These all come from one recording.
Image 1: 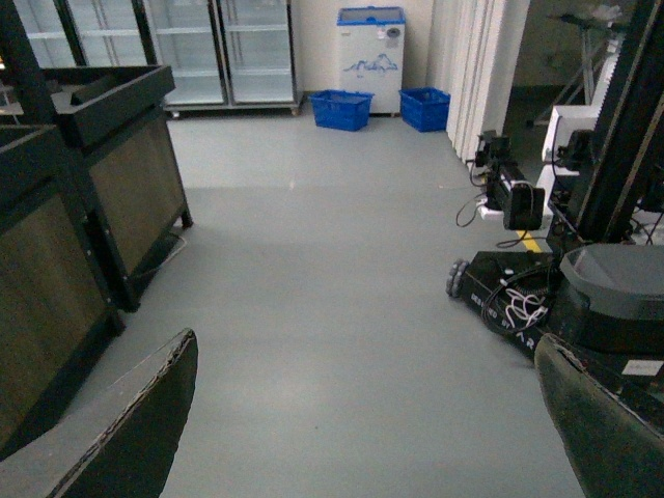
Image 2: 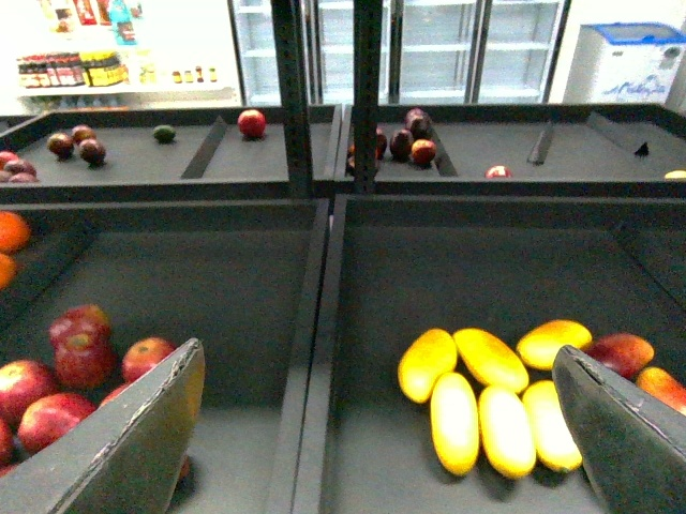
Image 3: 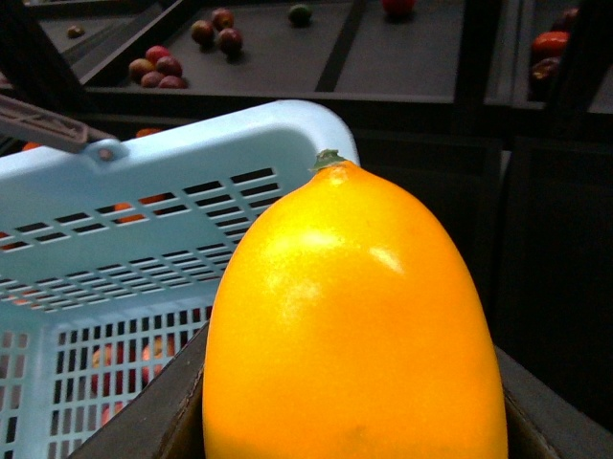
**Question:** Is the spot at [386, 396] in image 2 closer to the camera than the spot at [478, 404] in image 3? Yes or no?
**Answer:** no

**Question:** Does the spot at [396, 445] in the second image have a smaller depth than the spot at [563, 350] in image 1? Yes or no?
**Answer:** no

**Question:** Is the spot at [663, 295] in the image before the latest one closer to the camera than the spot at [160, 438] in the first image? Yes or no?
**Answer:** no

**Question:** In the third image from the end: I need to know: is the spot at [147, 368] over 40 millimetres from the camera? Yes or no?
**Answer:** yes

